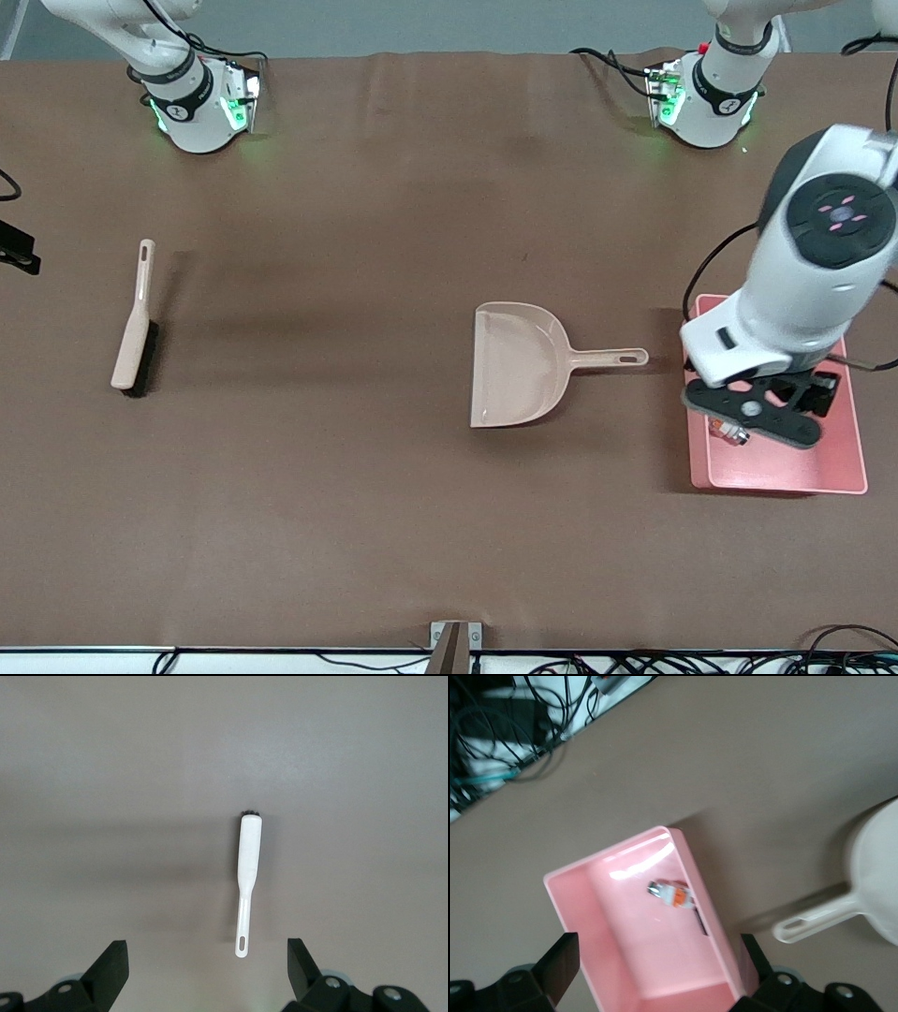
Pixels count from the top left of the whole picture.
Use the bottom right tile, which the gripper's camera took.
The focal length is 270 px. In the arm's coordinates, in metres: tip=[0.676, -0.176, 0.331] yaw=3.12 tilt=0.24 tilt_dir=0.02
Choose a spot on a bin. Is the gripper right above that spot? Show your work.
Bin: pixel (618, 921)
Spot straight below the gripper: (715, 863)
Gap right in the image ≈ -0.195 m
Gap up in the image ≈ -0.123 m
Image right, in the arm's axes = (cos(yaw), sin(yaw)) = (cos(3.12), sin(3.12)) = (-1.000, 0.022)
Image up, in the arm's axes = (-sin(yaw), cos(yaw)) = (-0.022, -1.000)
Move = gap right × image right + gap up × image up = -0.195 × (-1.000, 0.022) + (-0.123) × (-0.022, -1.000) = (0.198, 0.119) m
Goal = tip + move = (0.676, -0.176) + (0.198, 0.119) = (0.874, -0.057) m
Length of the move = √(0.198² + 0.119²) = 0.231 m
Lined up (within 0.02 m)? 0.231 ≥ 0.02, so no
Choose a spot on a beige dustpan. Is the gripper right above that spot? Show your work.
Beige dustpan: pixel (877, 879)
Spot straight below the gripper: (715, 863)
Gap right in the image ≈ 0.252 m
Gap up in the image ≈ -0.019 m
Image right, in the arm's axes = (cos(yaw), sin(yaw)) = (cos(3.12), sin(3.12)) = (-1.000, 0.022)
Image up, in the arm's axes = (-sin(yaw), cos(yaw)) = (-0.022, -1.000)
Move = gap right × image right + gap up × image up = 0.252 × (-1.000, 0.022) + (-0.019) × (-0.022, -1.000) = (-0.252, 0.025) m
Goal = tip + move = (0.676, -0.176) + (-0.252, 0.025) = (0.424, -0.151) m
Length of the move = √((-0.252)² + 0.025²) = 0.253 m
Lined up (within 0.02 m)? 0.253 ≥ 0.02, so no
